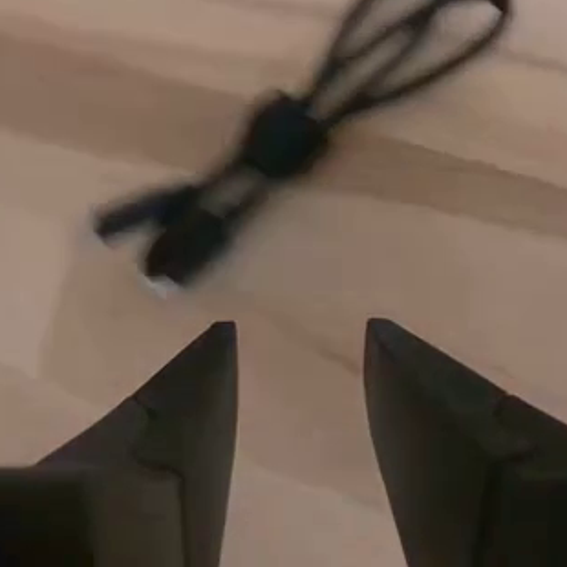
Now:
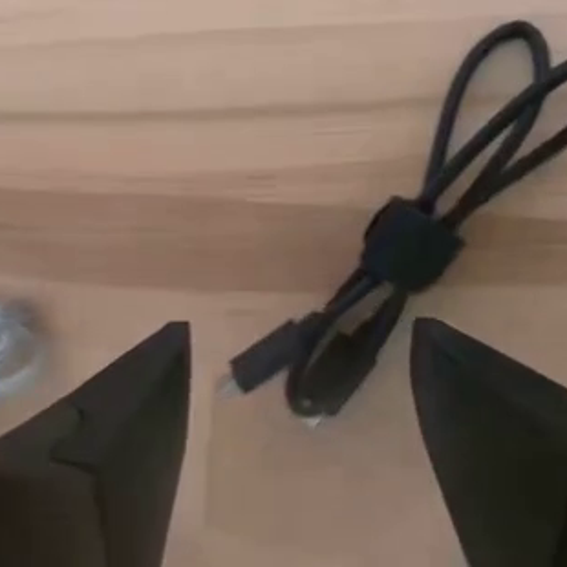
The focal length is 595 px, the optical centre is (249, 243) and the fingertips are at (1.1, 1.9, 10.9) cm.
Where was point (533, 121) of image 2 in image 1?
[415, 49]
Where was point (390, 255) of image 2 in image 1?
[270, 147]
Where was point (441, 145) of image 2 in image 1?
[333, 54]
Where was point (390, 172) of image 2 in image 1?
[279, 69]
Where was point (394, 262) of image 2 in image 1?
[271, 155]
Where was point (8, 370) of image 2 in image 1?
out of view
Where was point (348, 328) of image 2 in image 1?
[216, 210]
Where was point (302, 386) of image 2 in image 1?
[161, 255]
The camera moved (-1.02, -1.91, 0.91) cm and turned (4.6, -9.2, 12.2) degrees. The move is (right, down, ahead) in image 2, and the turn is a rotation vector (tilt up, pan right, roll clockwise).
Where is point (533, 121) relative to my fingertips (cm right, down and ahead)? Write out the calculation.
Same point in image 1: (415, 49)
Lens distortion: small
With the camera's turn undone = (415, 49) rotated by (-4.6, 9.2, -12.2) degrees = (475, 50)
Shift in y = 50 - 121 = -71 px
Pixels from centre = 50 - 243 = -193 px
Depth = (focal length * move down - pixels from centre * move ahead) / shift = (595 * (-1.91) - (-193) * 0.91) / (-71) = (-1136.45 - (-175.63)) / (-71) = -960.82 / (-71) = 13.5 cm
Right of the camera = (x - centre x) * depth / focal length = (533 - 249) * 13.5 / 595 = 6.4 cm
Down from the camera = (y - centre y) * depth / focal length = (121 - 243) * 13.5 / 595 = -2.8 cm
Offset = (right, down, depth) - fingertips = (6.4, -2.8, 13.5) - (1.1, 1.9, 10.9) = (5.3, -4.7, 2.6) cm
Between the fingers? no
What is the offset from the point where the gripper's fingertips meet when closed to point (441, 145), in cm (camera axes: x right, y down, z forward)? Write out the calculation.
Same point in image 1: (333, 54)
Lens distortion: small
With the camera's turn undone = (333, 54) rotated by (-4.6, 9.2, -12.2) degrees = (392, 77)
Shift in y = 77 - 145 = -68 px
Pixels from centre = 77 - 243 = -166 px
Depth = (focal length * move down - pixels from centre * move ahead) / shift = (595 * (-1.91) - (-166) * 0.91) / (-68) = (-1136.45 - (-151.06)) / (-68) = -985.39 / (-68) = 14.5 cm
Right of the camera = (x - centre x) * depth / focal length = (441 - 249) * 14.5 / 595 = 4.7 cm
Down from the camera = (y - centre y) * depth / focal length = (145 - 243) * 14.5 / 595 = -2.4 cm
Offset = (right, down, depth) - fingertips = (4.7, -2.4, 14.5) - (1.1, 1.9, 10.9) = (3.6, -4.3, 3.6) cm
Between the fingers? no
